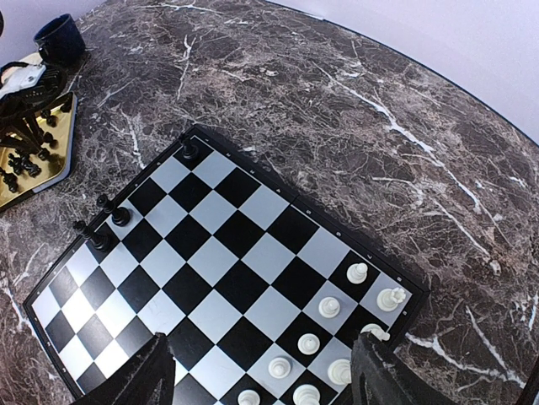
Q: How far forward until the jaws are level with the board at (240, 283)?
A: 11.0 cm
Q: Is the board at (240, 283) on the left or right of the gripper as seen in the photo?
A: Left
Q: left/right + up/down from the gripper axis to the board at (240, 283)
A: Left by 1.8 cm; down by 6.4 cm
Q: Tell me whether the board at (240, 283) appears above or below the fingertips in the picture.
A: Above
